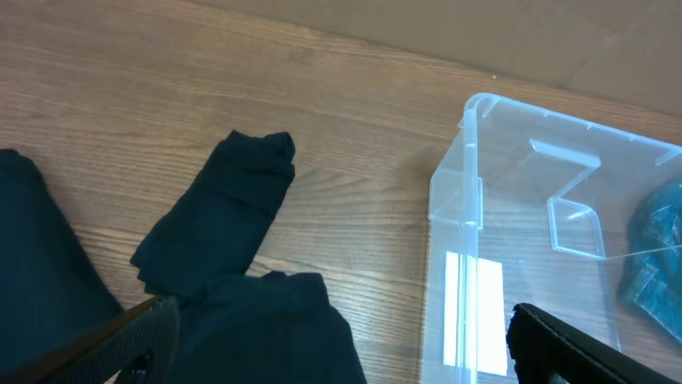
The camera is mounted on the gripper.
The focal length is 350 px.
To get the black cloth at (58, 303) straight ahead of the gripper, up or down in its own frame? Down.
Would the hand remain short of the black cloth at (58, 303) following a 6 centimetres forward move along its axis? Yes.
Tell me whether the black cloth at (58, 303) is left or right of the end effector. Left.
